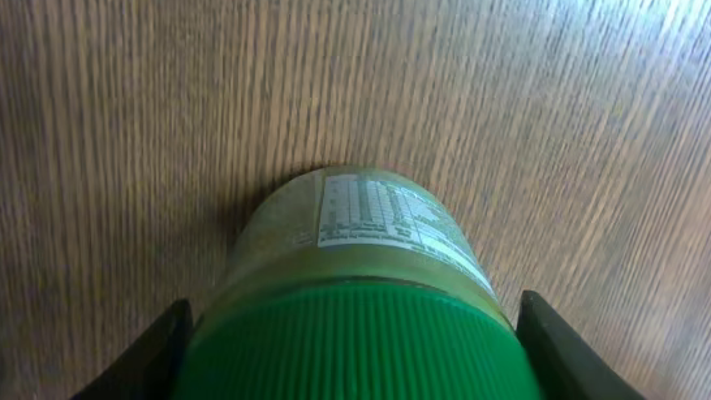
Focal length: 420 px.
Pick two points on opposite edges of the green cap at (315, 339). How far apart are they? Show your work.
Physical size ≈ 5.4 cm
Edges: (194, 339), (516, 340)
Size in the image = sqrt((516 - 194)^2 + (340 - 339)^2) = 322 px
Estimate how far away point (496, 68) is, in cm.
11.9
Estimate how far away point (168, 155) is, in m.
0.116
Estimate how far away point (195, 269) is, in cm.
12.9
